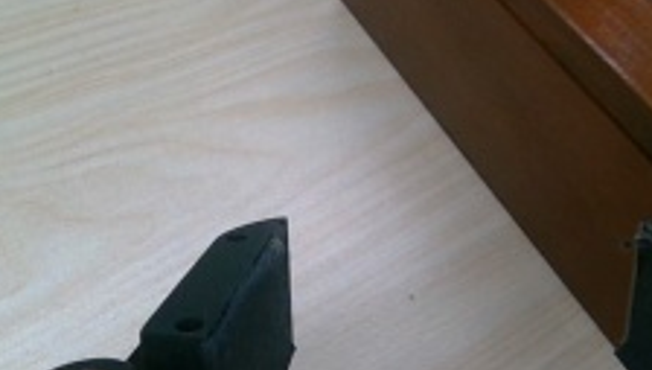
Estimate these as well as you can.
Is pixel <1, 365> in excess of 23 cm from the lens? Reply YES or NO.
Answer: NO
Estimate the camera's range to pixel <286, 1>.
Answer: roughly 21.7 cm
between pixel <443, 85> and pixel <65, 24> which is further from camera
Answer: pixel <65, 24>
